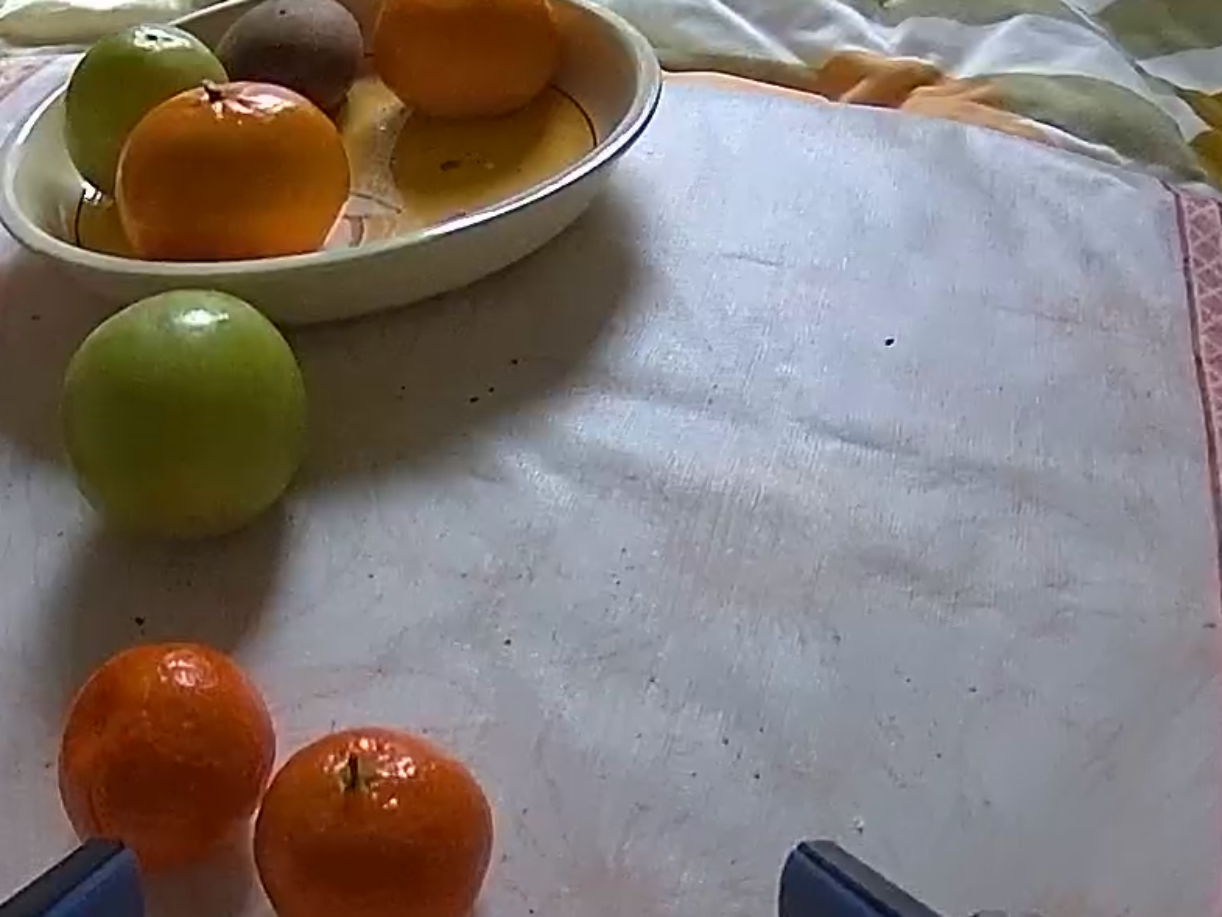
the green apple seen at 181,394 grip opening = 5.1 centimeters
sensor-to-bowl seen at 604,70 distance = 33.8 centimeters
